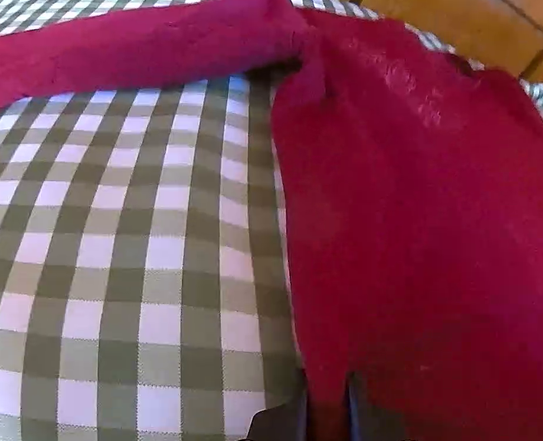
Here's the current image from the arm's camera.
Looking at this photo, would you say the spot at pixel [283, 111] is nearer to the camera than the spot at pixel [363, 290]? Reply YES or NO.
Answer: NO
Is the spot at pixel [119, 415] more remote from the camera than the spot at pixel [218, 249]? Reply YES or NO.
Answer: NO
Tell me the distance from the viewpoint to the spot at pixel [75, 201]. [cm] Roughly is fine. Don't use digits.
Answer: thirteen centimetres
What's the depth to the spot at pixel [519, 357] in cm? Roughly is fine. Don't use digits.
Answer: fourteen centimetres
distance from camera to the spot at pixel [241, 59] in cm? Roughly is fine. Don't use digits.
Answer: twenty-one centimetres
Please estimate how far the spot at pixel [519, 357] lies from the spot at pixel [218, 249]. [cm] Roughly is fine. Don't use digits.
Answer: fifteen centimetres
